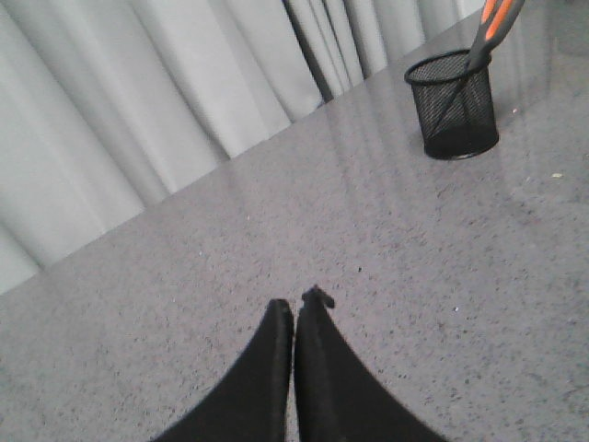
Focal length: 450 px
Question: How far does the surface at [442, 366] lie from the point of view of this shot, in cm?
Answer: 29.3

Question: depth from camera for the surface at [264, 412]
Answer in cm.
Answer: 6.6

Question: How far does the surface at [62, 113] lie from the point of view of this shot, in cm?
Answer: 55.9

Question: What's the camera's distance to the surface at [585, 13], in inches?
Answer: 29.9

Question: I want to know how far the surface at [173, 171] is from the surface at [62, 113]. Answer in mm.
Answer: 164

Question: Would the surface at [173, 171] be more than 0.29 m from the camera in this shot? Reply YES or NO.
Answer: YES

